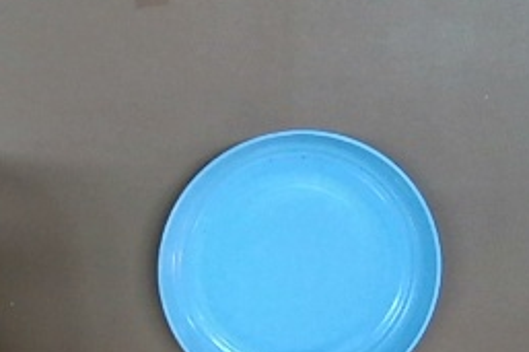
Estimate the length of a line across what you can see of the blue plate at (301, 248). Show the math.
Physical size ≈ 19.8 cm
Edge pixels: (159, 267), (439, 267)
Apparent size = 439 - 159 = 280 px
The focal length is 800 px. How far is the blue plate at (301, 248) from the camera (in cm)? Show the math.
Distance = focal length · physical size / apparent size = 800 · 19.8 / 280 = 56.6 cm
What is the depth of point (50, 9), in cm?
55.9
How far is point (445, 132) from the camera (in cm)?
56.7
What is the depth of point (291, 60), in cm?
56.1
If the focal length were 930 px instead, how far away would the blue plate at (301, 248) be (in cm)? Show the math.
Distance = focal length · physical size / apparent size = 930 · 19.8 / 280 = 65.8 cm
